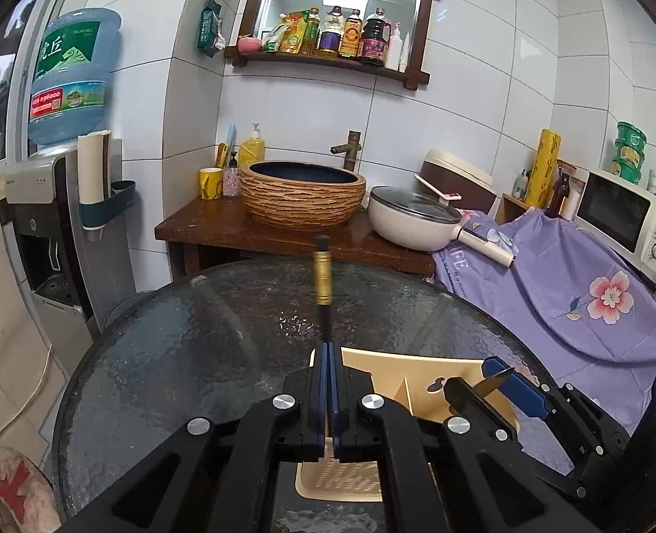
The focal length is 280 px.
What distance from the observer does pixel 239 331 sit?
39.2 cm

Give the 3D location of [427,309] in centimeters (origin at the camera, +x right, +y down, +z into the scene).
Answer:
(20.1, 8.5, 52.3)

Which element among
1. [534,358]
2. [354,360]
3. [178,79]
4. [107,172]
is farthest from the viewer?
[178,79]

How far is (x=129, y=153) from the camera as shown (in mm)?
609

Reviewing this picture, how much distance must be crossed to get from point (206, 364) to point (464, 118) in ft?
3.98

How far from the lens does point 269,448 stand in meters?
0.06

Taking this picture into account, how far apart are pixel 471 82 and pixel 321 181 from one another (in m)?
0.79

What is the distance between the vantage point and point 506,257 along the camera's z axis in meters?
0.63

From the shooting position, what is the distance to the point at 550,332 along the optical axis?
1.811 ft

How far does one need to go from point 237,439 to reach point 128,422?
0.29 m

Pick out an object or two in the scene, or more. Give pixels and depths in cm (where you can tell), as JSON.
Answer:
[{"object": "chopstick", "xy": [322, 279]}, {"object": "table", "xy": [158, 369], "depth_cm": 29.5}]

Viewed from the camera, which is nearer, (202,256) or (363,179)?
(202,256)

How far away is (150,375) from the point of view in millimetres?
283

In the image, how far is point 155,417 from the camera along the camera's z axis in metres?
0.23

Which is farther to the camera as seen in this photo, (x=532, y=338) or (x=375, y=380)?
(x=532, y=338)

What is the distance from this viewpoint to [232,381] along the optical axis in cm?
31.1

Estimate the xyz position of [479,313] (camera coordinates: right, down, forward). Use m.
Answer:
(0.332, 0.100, 0.534)

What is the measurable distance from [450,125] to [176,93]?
100.9 centimetres
